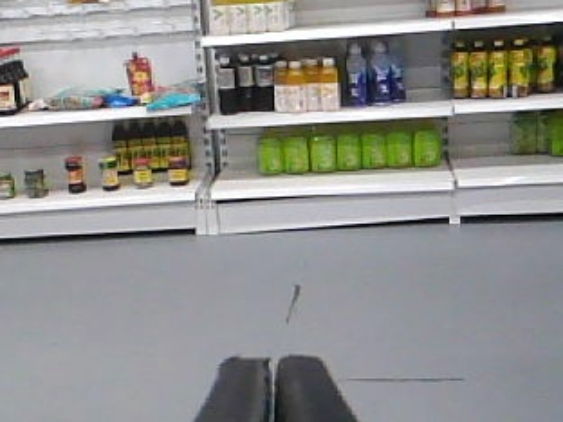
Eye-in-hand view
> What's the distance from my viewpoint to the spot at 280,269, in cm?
approx. 287.8 cm
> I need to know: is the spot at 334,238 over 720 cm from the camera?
no
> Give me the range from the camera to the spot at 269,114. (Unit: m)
approx. 3.249 m
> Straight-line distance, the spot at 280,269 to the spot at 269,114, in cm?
approx. 65.9 cm
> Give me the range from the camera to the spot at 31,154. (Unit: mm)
approx. 3644 mm
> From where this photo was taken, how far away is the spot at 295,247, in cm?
approx. 307.6 cm
